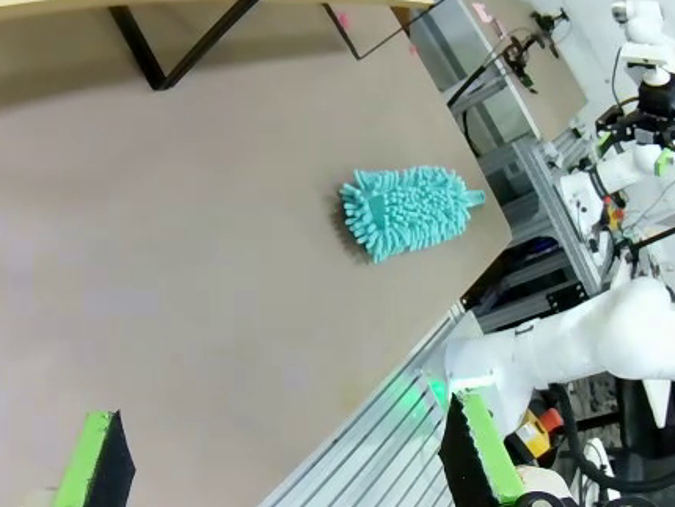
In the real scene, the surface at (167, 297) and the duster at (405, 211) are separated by 36 centimetres, point to point.
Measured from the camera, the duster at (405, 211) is 74 centimetres away.
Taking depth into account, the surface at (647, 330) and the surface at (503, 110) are 238 centimetres apart.
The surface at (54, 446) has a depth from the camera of 37 centimetres.
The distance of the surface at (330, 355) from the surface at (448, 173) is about 37 centimetres.
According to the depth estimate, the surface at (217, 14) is 67 centimetres from the camera.
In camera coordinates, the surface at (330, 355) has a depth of 61 centimetres.
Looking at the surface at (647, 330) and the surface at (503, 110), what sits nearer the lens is the surface at (647, 330).
